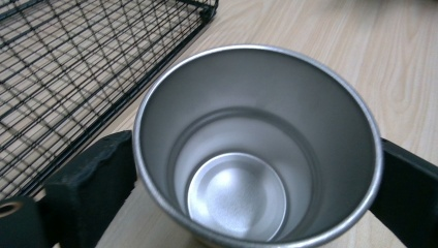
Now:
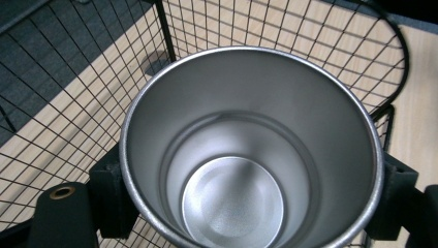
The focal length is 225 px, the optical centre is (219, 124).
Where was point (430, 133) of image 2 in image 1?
[319, 10]
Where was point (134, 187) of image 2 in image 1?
on the gripper
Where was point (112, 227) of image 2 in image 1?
on the gripper
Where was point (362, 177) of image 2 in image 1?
on the gripper
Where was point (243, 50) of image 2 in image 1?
moved
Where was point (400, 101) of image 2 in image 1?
out of view
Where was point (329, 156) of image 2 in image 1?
on the gripper
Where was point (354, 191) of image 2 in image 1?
on the gripper
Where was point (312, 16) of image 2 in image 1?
out of view
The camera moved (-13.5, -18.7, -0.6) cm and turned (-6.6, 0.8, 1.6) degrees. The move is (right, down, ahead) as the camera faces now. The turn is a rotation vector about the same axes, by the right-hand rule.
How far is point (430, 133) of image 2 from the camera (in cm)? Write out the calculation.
In image 1: (319, 10)
Lens distortion: small
Without the rotation = (319, 10) rotated by (6.6, -0.8, -1.6) degrees = (318, -27)
Disparity in y = -27 - 133 = -160 px
Pixels from centre = -27 - 124 = -151 px
Depth = (focal length * move down - pixels from centre * move ahead) / disparity = (225 * (-18.7) - (-151) * (-0.6)) / (-160) = (-4207.5 - 90.6) / (-160) = -4298.1 / (-160) = 26.9 cm
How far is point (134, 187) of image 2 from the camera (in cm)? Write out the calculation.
In image 1: it moves with the camera, so can't triangulate
Depth ~ 5.5 cm
